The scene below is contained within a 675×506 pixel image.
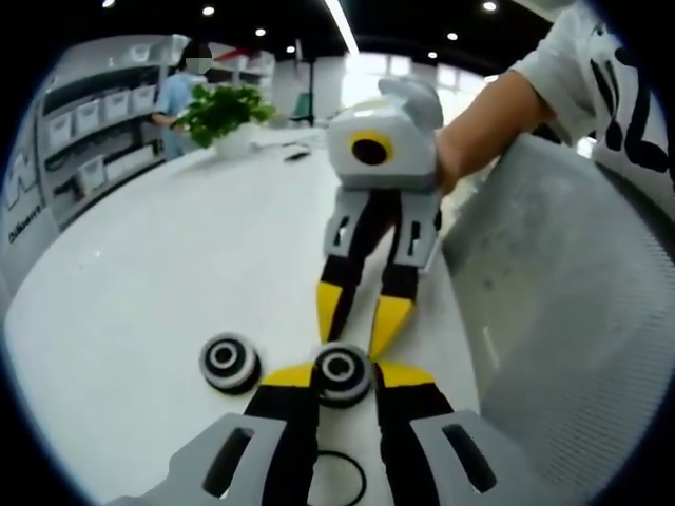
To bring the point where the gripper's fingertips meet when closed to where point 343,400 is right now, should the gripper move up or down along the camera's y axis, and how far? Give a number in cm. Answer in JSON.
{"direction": "down", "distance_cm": 2.3}

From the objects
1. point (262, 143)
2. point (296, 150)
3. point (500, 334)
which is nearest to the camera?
point (500, 334)

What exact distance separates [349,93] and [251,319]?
486.2 cm

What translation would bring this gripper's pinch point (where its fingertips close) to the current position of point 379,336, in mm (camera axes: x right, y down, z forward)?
(20, -9, 21)

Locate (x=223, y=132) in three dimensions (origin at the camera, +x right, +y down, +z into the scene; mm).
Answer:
(-396, -422, 581)

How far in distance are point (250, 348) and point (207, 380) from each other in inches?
1.53

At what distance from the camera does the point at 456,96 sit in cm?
327.1

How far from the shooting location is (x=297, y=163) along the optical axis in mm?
578

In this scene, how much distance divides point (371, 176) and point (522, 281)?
179 mm

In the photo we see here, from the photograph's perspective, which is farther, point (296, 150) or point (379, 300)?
point (296, 150)

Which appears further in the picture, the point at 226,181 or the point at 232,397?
the point at 226,181

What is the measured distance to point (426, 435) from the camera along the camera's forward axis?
4.9 centimetres

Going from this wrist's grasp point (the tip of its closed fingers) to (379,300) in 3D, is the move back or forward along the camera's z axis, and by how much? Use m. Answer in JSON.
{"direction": "forward", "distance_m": 0.026}

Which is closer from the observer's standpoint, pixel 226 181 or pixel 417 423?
pixel 417 423

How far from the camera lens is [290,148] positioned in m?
0.778

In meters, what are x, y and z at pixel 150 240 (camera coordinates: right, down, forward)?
(-0.304, -0.029, 0.257)

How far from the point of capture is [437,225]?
0.151 m

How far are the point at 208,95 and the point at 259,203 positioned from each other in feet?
2.003

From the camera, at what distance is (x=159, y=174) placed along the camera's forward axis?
2.110 ft

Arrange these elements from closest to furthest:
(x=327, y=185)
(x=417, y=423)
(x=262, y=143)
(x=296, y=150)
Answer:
(x=417, y=423) < (x=327, y=185) < (x=296, y=150) < (x=262, y=143)

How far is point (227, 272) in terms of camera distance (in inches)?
8.41

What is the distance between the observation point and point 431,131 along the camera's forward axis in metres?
0.126

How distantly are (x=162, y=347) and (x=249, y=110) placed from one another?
0.742 metres

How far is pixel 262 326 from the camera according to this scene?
166 millimetres

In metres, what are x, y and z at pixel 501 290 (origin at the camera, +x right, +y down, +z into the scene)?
(0.167, 0.033, 0.190)

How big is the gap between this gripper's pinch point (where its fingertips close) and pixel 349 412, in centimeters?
3.8

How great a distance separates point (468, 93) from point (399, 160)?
5.241 metres
